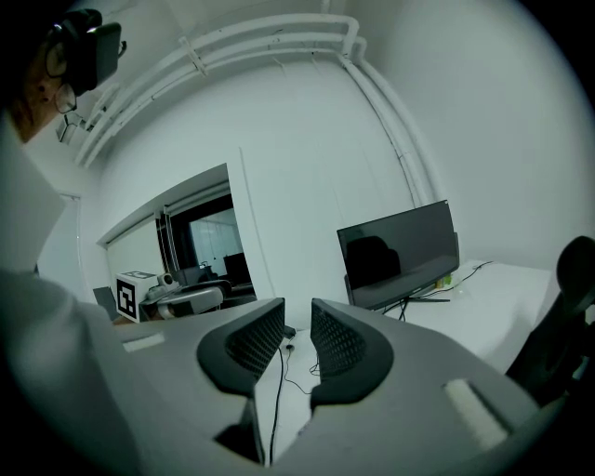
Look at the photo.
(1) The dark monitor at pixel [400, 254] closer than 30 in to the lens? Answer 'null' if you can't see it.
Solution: Yep.
